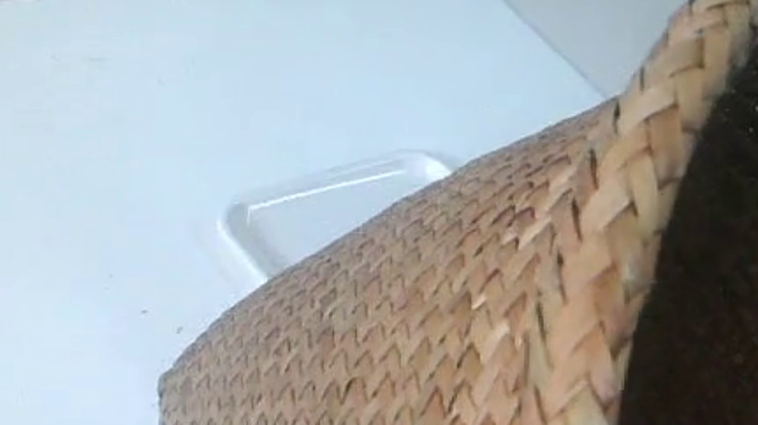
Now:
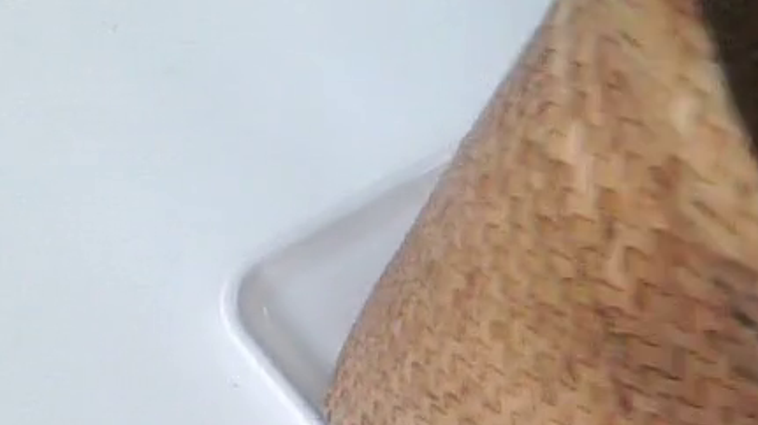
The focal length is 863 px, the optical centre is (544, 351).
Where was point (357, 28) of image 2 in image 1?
[327, 99]
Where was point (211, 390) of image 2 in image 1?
[204, 274]
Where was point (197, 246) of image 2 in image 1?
[204, 199]
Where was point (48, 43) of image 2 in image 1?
[123, 87]
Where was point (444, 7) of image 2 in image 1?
[390, 94]
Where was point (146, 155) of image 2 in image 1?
[177, 149]
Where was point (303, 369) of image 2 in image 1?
[265, 268]
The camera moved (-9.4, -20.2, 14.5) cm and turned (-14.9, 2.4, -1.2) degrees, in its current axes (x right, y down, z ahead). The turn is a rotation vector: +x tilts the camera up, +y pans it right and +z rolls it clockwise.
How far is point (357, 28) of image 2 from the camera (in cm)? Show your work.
Same point in image 1: (327, 99)
Lens distortion: small
Corrected for the turn = (327, 99) rotated by (14.9, -2.4, 1.2) degrees = (267, -182)
Parallax in y = -182 - 28 = -210 px
Pixels from centre = -182 - 351 = -533 px
Depth = (focal length * move down - pixels from centre * move ahead) / parallax = (863 * (-20.2) - (-533) * 14.5) / (-210) = (-17432.6 - (-7728.5)) / (-210) = -9704.1 / (-210) = 46.2 cm
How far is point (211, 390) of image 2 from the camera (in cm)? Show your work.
Same point in image 1: (204, 274)
Lens distortion: small
Corrected for the turn = (204, 274) rotated by (14.9, -2.4, 1.2) degrees = (143, 25)
Parallax in y = 25 - 390 = -365 px
Pixels from centre = 25 - 351 = -326 px
Depth = (focal length * move down - pixels from centre * move ahead) / parallax = (863 * (-20.2) - (-326) * 14.5) / (-365) = (-17432.6 - (-4727)) / (-365) = -12705.6 / (-365) = 34.8 cm
